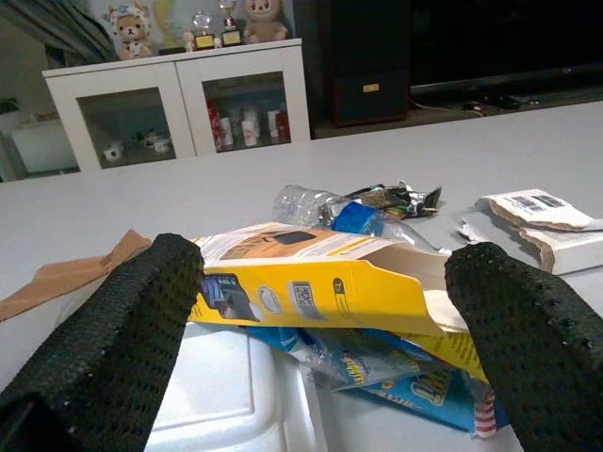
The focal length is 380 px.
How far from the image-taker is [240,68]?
1070 millimetres

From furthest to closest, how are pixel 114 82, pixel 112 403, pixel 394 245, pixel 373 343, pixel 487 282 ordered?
1. pixel 114 82
2. pixel 373 343
3. pixel 394 245
4. pixel 487 282
5. pixel 112 403

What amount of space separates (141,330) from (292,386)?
0.122 metres

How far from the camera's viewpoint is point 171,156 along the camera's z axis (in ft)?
4.018

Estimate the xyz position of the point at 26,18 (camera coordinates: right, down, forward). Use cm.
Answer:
(-89.0, -66.8, 123.5)

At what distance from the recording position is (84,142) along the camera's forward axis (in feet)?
3.666

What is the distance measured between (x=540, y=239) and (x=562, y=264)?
2.2 cm

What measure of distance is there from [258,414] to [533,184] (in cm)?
39.2

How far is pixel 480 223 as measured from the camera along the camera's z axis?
33.9cm

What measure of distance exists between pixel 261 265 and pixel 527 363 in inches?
4.21

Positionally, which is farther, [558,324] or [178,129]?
[178,129]

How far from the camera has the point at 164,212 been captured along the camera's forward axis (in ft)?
1.516

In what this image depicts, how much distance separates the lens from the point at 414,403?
0.177 metres

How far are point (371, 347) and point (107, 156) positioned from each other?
122.5cm

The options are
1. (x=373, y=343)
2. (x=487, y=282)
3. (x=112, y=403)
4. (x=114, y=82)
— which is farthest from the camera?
(x=114, y=82)

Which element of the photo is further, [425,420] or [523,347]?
[425,420]

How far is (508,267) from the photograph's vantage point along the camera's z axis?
0.260 feet

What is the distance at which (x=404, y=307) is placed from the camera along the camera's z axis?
11.3 centimetres

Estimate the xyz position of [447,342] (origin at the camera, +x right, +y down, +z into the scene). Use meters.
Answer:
(0.063, 0.051, 0.165)

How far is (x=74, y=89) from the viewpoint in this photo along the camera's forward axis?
105.0 centimetres

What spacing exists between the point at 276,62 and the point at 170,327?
3.605 feet

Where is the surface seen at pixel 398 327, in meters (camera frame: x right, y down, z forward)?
(0.031, 0.033, 0.123)
